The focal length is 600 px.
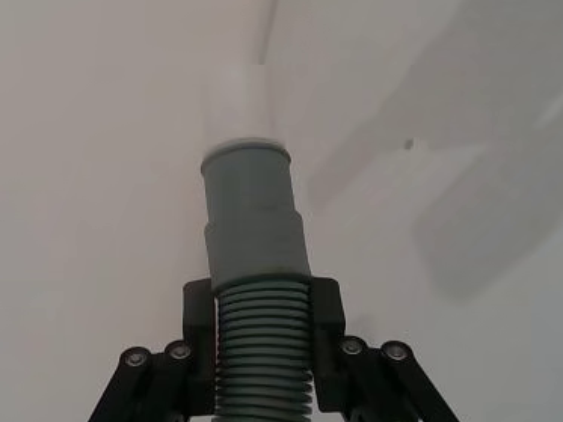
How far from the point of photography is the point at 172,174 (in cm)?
36.1

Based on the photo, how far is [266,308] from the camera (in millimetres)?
153

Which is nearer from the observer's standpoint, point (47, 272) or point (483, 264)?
point (483, 264)

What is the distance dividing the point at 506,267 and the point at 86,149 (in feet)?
0.793

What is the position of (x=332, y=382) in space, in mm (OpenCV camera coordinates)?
(12, 42, 145)

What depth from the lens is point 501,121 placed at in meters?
0.258

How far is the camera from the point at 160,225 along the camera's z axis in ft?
1.170

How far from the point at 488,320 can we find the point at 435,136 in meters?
0.093

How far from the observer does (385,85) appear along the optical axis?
12.35 inches

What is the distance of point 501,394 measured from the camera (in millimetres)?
205

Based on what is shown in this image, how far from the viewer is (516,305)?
21.7 centimetres

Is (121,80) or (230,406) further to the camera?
(121,80)

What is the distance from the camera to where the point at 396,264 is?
0.258 m

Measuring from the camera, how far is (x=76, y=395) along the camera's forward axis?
338 millimetres

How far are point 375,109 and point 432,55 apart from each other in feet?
0.123

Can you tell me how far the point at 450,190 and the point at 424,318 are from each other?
5.7cm

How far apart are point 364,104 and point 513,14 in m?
0.080

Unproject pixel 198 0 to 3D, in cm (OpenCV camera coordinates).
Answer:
(-5.2, -13.0, 37.1)

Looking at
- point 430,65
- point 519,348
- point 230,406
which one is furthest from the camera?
point 430,65

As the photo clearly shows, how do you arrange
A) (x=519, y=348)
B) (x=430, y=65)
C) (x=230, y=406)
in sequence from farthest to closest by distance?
(x=430, y=65) > (x=519, y=348) > (x=230, y=406)

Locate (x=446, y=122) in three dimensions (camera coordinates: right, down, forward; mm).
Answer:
(74, -40, 277)

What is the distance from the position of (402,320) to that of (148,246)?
17.1cm
